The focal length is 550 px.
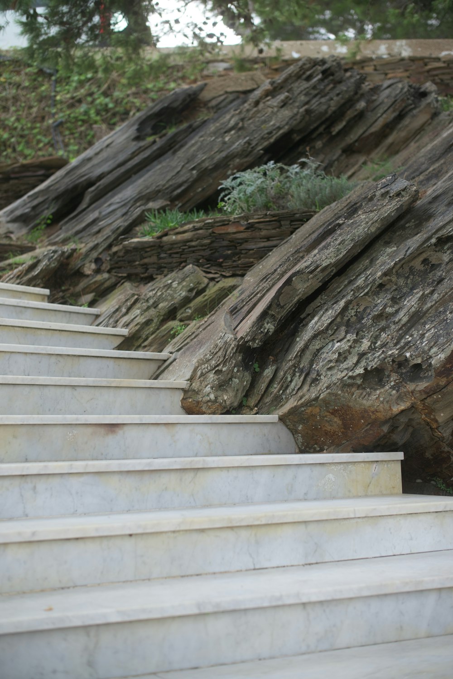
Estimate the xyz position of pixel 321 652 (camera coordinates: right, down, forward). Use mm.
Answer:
(272, 895, 1586)

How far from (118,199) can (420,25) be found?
704 centimetres

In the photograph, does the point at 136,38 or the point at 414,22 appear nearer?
the point at 136,38

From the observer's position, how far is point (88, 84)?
9273 millimetres

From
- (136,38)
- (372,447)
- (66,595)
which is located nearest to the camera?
(66,595)

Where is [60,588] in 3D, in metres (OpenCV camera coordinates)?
(-0.49, 0.74, 1.64)

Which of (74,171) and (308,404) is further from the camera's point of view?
(74,171)

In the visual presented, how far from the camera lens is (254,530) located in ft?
6.09

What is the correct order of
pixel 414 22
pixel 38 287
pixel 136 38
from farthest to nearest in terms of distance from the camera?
1. pixel 414 22
2. pixel 136 38
3. pixel 38 287

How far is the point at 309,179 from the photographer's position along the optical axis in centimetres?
495

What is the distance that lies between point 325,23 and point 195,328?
46.0 feet

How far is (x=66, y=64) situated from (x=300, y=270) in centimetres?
481

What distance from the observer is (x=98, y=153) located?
708 cm

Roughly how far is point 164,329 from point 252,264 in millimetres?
892

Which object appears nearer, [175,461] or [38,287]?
[175,461]

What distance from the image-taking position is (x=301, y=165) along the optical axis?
6449 millimetres

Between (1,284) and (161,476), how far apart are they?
3.02 metres

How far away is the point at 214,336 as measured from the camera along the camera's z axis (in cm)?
350

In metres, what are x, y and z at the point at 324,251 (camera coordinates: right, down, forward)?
(0.57, -0.51, 3.24)

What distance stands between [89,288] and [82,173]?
91.9 inches

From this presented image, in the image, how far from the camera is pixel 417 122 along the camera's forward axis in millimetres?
6781

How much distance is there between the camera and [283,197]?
4.86 meters

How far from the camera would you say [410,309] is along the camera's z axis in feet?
9.50
